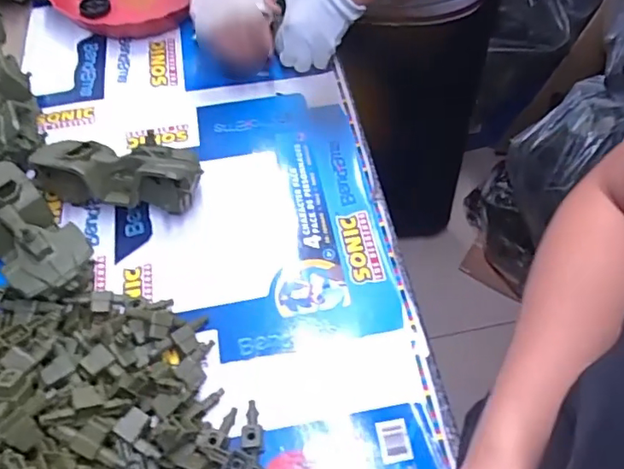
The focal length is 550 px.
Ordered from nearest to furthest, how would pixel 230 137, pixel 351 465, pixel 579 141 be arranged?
1. pixel 351 465
2. pixel 230 137
3. pixel 579 141

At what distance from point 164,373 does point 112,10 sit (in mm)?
587

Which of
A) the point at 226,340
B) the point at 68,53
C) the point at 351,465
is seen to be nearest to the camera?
the point at 351,465

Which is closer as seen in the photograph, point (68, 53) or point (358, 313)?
point (358, 313)

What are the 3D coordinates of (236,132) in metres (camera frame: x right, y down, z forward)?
(-0.096, -0.130, 0.697)

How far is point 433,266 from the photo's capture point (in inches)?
55.74

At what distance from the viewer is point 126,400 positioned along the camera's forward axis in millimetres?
479

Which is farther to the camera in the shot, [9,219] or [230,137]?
[230,137]

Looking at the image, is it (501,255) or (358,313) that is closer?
(358,313)

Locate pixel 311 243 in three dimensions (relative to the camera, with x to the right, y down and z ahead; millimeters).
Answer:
(0, 10, 614)

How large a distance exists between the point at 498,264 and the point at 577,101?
44.6cm

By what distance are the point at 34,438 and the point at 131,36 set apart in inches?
21.77

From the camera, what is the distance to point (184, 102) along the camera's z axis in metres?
0.72

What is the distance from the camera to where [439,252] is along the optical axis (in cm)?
142.9

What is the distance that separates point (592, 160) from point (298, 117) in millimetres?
579

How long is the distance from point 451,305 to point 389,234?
0.81 meters

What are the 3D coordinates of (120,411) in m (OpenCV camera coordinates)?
(-0.159, 0.146, 0.473)

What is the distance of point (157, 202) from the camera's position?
1.985ft

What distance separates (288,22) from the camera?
0.69 metres

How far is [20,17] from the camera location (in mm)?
817

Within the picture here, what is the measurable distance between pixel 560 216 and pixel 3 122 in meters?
0.59

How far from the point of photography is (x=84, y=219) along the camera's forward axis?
0.64 metres

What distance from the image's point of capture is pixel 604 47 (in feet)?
3.94
